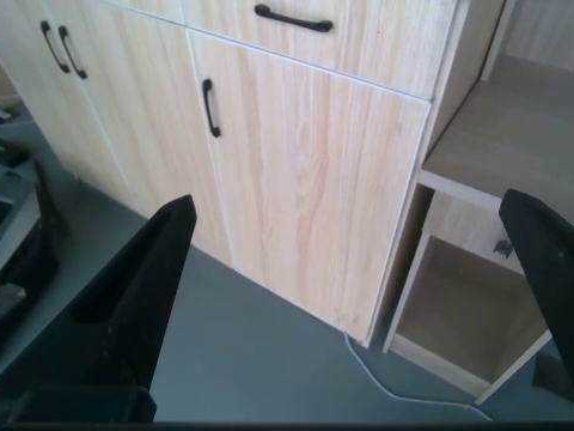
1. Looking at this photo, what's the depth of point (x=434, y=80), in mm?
473
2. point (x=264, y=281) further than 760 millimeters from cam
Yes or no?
Yes
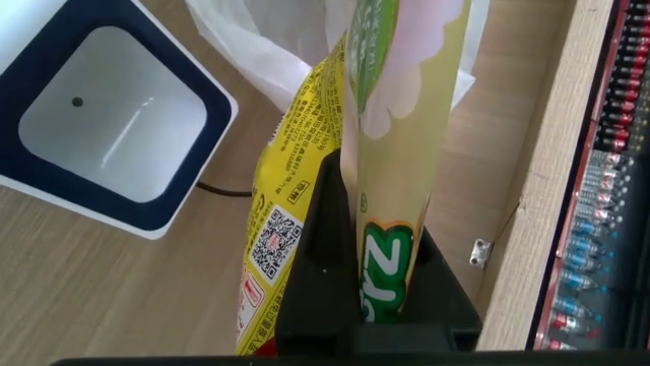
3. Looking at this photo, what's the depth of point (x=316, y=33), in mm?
352
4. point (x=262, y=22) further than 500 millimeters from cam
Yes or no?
No
